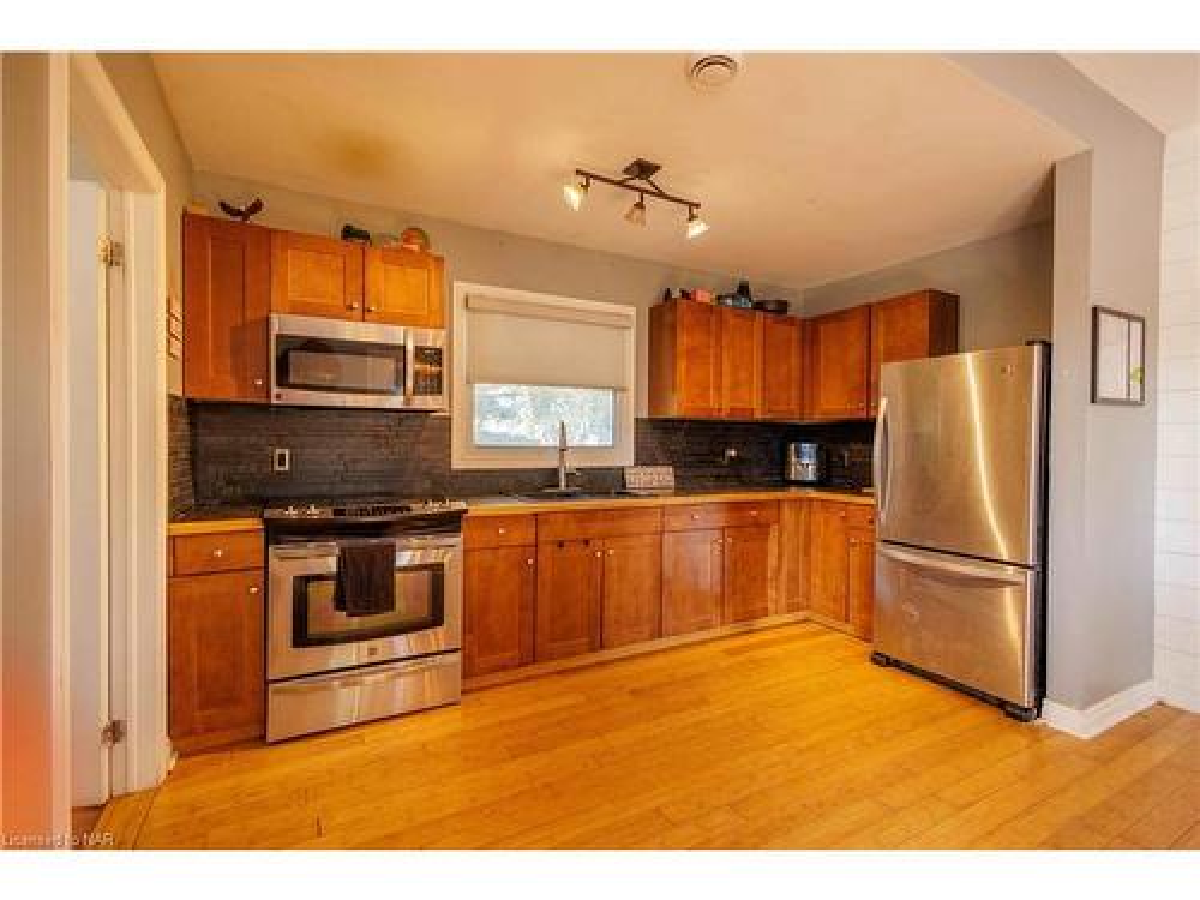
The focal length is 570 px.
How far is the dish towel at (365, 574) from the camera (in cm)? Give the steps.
Edge pixels: (366, 540), (366, 616)
Actual span ≈ 32.0 cm
Span in pixels = 616 - 540 = 76 px
Distance from the camera = focal length × actual span / span in pixels = 570 × 32.0 / 76 = 240.0 cm
